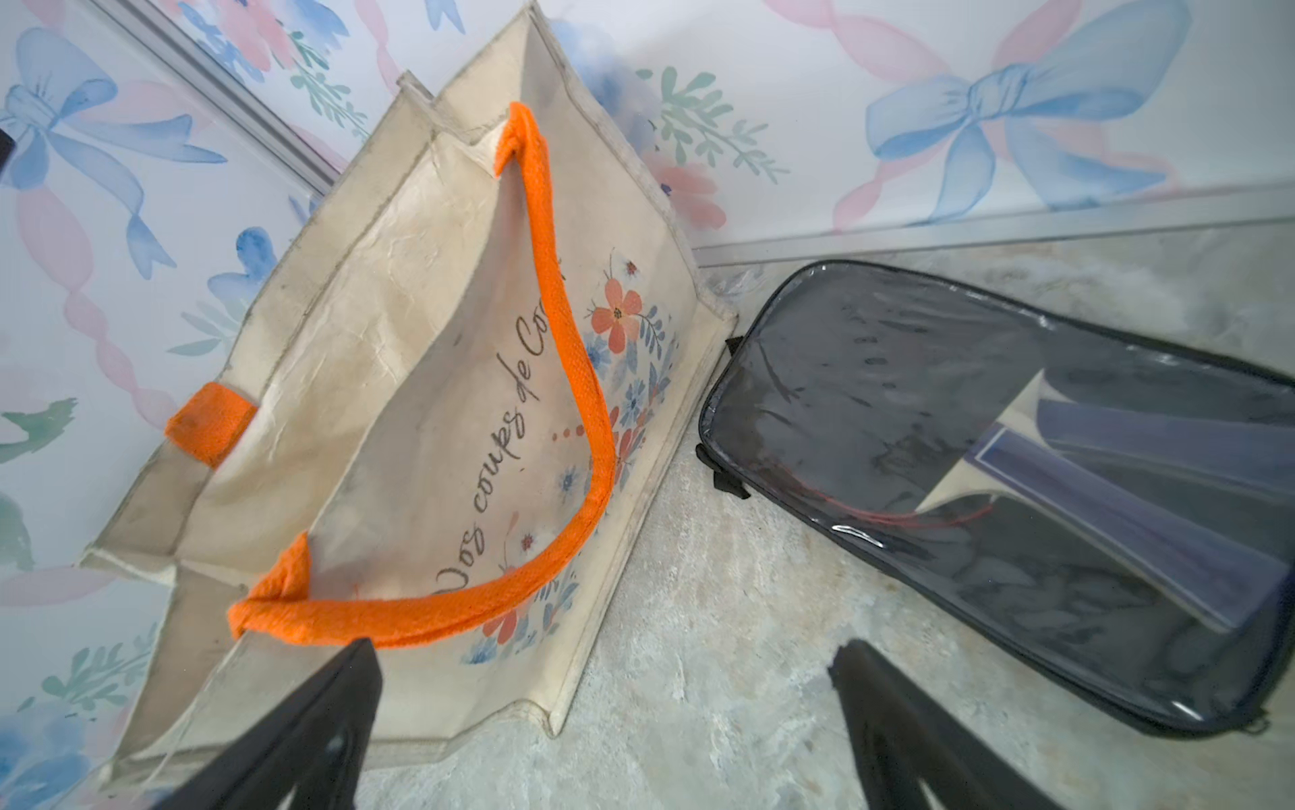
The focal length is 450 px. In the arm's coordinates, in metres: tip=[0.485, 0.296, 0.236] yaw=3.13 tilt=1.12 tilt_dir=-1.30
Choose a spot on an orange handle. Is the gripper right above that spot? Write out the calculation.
Orange handle: pixel (585, 387)
Spot straight below the gripper: (809, 705)
Gap right in the image ≈ -0.053 m
Gap up in the image ≈ 0.119 m
Image right, in the arm's axes = (cos(yaw), sin(yaw)) = (cos(3.13), sin(3.13)) = (-1.000, 0.012)
Image up, in the arm's axes = (-sin(yaw), cos(yaw)) = (-0.012, -1.000)
Move = gap right × image right + gap up × image up = -0.053 × (-1.000, 0.012) + 0.119 × (-0.012, -1.000) = (0.052, -0.120) m
New position = tip + move = (0.485, 0.296) + (0.052, -0.120) = (0.537, 0.176) m
Distance to move = √(0.052² + (-0.120)²) = 0.131 m
Lined up (within 0.02 m)? 0.131 ≥ 0.02, so no
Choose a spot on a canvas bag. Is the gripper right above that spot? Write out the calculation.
Canvas bag: pixel (419, 393)
Spot straight below the gripper: (809, 705)
Gap right in the image ≈ -0.079 m
Gap up in the image ≈ 0.083 m
Image right, in the arm's axes = (cos(yaw), sin(yaw)) = (cos(3.13), sin(3.13)) = (-1.000, 0.012)
Image up, in the arm's axes = (-sin(yaw), cos(yaw)) = (-0.012, -1.000)
Move = gap right × image right + gap up × image up = -0.079 × (-1.000, 0.012) + 0.083 × (-0.012, -1.000) = (0.078, -0.084) m
New position = tip + move = (0.485, 0.296) + (0.078, -0.084) = (0.563, 0.212) m
Distance to move = √(0.078² + (-0.084)²) = 0.115 m
Lined up (within 0.02 m)? 0.115 ≥ 0.02, so no
